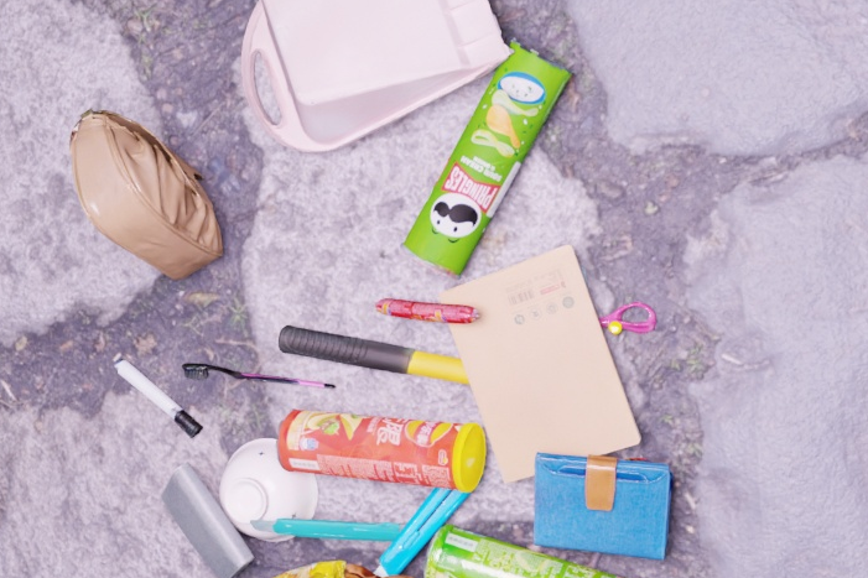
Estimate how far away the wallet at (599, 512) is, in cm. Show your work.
Edges: (534, 505), (670, 505)
Physical span parallel to the image plane ≈ 13.3 cm
Apparent span = 670 - 534 = 136 px
Focal length ≈ 1140 px
Depth = focal length · physical span / apparent span = 1140 · 13.3 / 136 = 111.5 cm
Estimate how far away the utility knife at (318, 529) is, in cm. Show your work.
Edges: (253, 525), (400, 532)
Physical span parallel to the image plane ≈ 15.9 cm
Apparent span = √((400 - 253)² + (532 - 525)²) = 147 px
Depth = focal length · physical span / apparent span = 1140 · 15.9 / 147 = 123.3 cm
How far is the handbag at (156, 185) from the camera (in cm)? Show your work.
Edges: (71, 132), (219, 257)
Physical span parallel to the image plane ≈ 20.3 cm
Apparent span = √((219 - 71)² + (257 - 132)²) = 194 px
Depth = focal length · physical span / apparent span = 1140 · 20.3 / 194 = 119.3 cm
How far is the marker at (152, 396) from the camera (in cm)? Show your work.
Edges: (114, 359), (199, 433)
Physical span parallel to the image plane ≈ 13.0 cm
Apparent span = √((199 - 114)² + (433 - 359)²) = 113 px
Depth = focal length · physical span / apparent span = 1140 · 13.0 / 113 = 131.2 cm
